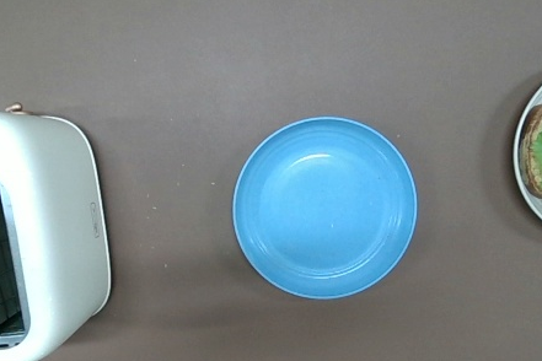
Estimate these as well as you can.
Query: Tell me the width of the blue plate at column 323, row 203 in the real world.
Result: ~19.7 centimetres
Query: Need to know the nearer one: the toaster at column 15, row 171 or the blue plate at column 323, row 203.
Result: The toaster
